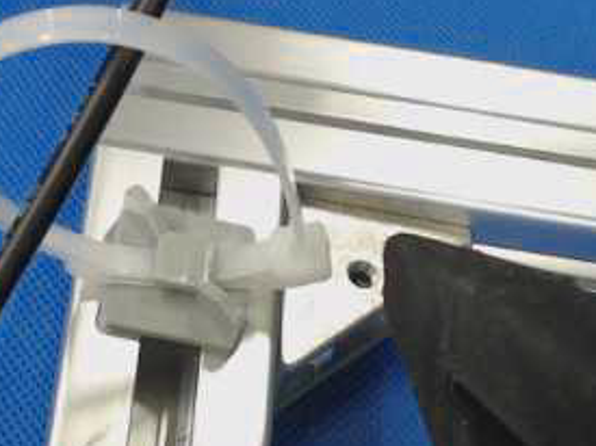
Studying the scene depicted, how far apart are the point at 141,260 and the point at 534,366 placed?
0.260 ft

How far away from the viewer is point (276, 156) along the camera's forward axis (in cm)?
17.3

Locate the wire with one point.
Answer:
(135, 59)

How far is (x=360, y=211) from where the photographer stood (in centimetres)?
21.1

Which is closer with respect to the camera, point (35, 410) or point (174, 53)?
point (174, 53)

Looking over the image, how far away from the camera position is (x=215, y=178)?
0.205m

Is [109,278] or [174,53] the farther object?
[109,278]

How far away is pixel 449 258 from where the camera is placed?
0.145m

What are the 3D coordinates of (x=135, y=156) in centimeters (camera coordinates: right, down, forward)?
(-2.4, -1.0, 20.3)

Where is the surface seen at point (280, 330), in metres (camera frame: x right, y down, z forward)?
(-0.002, 0.015, 0.195)

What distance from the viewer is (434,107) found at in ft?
0.718

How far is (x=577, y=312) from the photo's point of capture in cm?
12.1

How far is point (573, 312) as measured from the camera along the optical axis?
12.1 cm

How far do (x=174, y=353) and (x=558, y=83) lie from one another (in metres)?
0.077

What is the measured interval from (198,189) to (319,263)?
2.6 centimetres

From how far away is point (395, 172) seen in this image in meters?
0.211

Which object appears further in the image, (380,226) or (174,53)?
(380,226)

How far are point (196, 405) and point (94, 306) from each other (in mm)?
20
